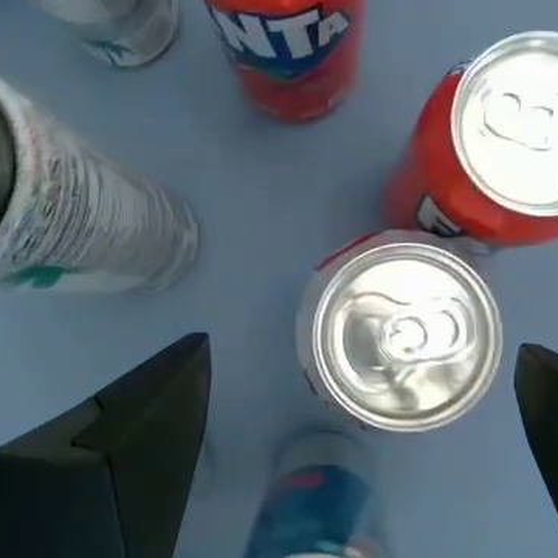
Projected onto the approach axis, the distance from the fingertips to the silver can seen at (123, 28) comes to 6.5 inches.
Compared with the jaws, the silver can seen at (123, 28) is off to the left.
